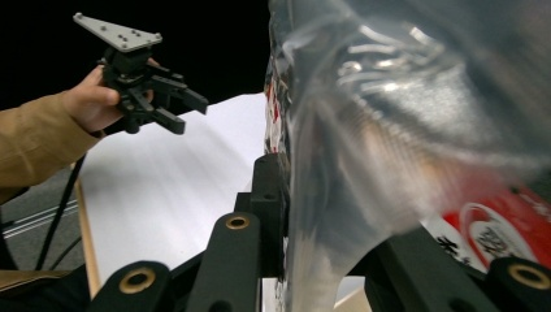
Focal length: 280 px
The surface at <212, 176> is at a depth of 507 mm.
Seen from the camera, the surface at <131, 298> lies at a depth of 53 mm.
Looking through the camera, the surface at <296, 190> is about 69 mm away.
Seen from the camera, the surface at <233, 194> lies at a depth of 473 mm.
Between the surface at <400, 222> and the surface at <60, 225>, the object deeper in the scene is the surface at <60, 225>.
